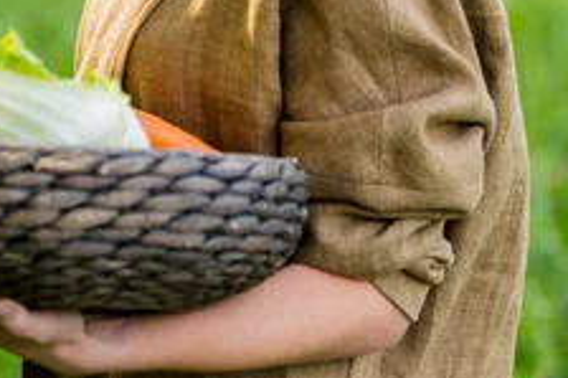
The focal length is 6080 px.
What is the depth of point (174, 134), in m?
4.14
